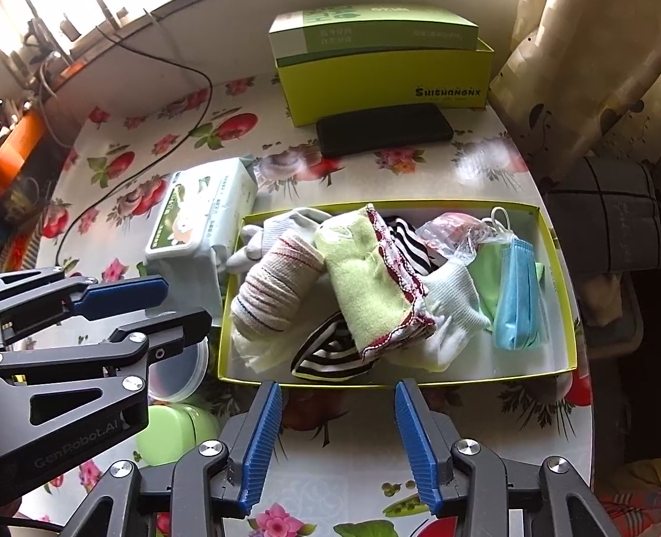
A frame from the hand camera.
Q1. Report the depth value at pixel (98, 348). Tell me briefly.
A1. Around 8.9cm.

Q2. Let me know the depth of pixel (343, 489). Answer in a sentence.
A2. I'd say 19.5cm.

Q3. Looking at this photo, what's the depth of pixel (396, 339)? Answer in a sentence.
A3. The depth is 18.0cm.

